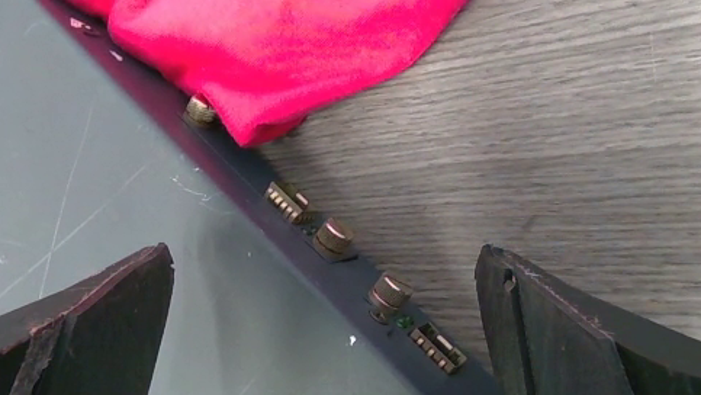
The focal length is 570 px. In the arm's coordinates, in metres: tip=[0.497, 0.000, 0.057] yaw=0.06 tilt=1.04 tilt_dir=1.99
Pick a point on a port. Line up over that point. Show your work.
Port: at (430, 340)
Spot straight below the gripper: (387, 257)
Gap right in the image ≈ 0.022 m
Gap up in the image ≈ -0.021 m
Image right, in the arm's axes = (cos(yaw), sin(yaw)) = (cos(0.06), sin(0.06)) = (0.998, 0.060)
Image up, in the arm's axes = (-sin(yaw), cos(yaw)) = (-0.060, 0.998)
Move = gap right × image right + gap up × image up = 0.022 × (0.998, 0.060) + (-0.021) × (-0.060, 0.998) = (0.023, -0.020) m
Target = tip + move = (0.497, 0.000) + (0.023, -0.020) = (0.520, -0.020) m
Length of the move = √(0.023² + (-0.020)²) = 0.030 m
Lined up already (within 0.02 m)? 0.030 ≥ 0.02, so no
